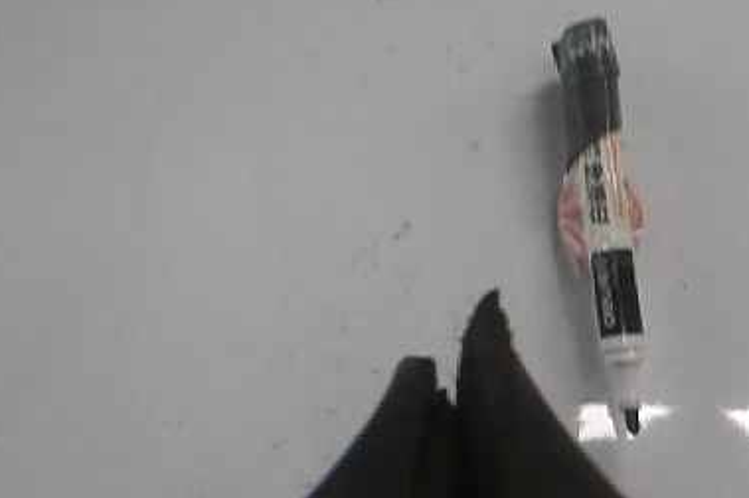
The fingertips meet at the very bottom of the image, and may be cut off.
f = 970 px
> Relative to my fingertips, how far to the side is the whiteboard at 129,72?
Close to 12.4cm to the left.
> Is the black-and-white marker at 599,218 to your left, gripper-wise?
no
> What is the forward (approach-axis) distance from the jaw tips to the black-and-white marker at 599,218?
Approximately 20.7cm.
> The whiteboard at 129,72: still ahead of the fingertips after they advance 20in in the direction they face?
no
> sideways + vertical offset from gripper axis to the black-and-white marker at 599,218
Move 4.9cm to the right and 4.6cm down.
